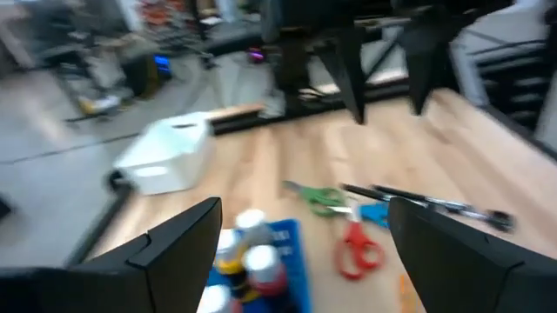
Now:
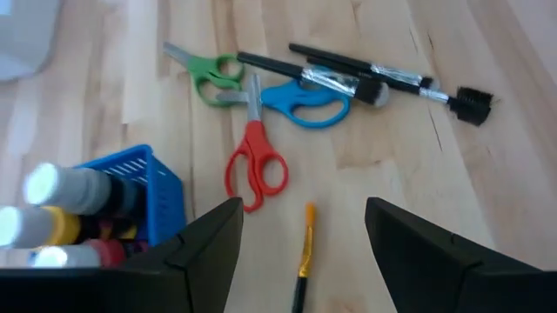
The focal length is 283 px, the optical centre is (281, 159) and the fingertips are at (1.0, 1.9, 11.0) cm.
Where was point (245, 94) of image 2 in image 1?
[346, 208]
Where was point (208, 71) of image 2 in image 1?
[317, 196]
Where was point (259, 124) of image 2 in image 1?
[359, 224]
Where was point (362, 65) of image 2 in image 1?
[421, 197]
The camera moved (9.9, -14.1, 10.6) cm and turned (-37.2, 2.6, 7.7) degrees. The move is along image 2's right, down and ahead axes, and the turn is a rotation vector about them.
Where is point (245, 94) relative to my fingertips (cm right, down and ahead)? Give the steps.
In image 1: (346, 208)
Lens distortion: small
Without the rotation = (346, 208) rotated by (37.2, -2.6, -7.7) degrees = (332, 3)
Disparity in y = 3 - 94 = -91 px
Pixels from centre = 3 - 159 = -156 px
Depth = (focal length * move down - pixels from centre * move ahead) / disparity = (283 * (-14.1) - (-156) * 10.6) / (-91) = (-3990.3 - (-1653.6)) / (-91) = -2336.7 / (-91) = 25.7 cm
Right of the camera = (x - centre x) * depth / focal length = (245 - 281) * 25.7 / 283 = -3.3 cm
Down from the camera = (y - centre y) * depth / focal length = (94 - 159) * 25.7 / 283 = -5.9 cm
Offset = (right, down, depth) - fingertips = (-3.3, -5.9, 25.7) - (1.0, 1.9, 11.0) = (-4.3, -7.8, 14.7) cm
Would closing now pinch that exact spot? no
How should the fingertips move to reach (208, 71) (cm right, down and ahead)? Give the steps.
In image 1: (317, 196)
Lens distortion: small
Without the rotation = (317, 196) rotated by (37.2, -2.6, -7.7) degrees = (299, -7)
Disparity in x = 299 - 208 = 91 px
Pixels from centre = 299 - 281 = 18 px
Depth = (focal length * move right - pixels from centre * move ahead) / disparity = (283 * 9.9 - 18 * 10.6) / 91 = (2801.7 - 190.8) / 91 = 2610.9 / 91 = 28.7 cm
Right of the camera = (x - centre x) * depth / focal length = (208 - 281) * 28.7 / 283 = -7.4 cm
Down from the camera = (y - centre y) * depth / focal length = (71 - 159) * 28.7 / 283 = -8.9 cm
Offset = (right, down, depth) - fingertips = (-7.4, -8.9, 28.7) - (1.0, 1.9, 11.0) = (-8.4, -10.8, 17.7) cm
Would closing now pinch that exact spot? no
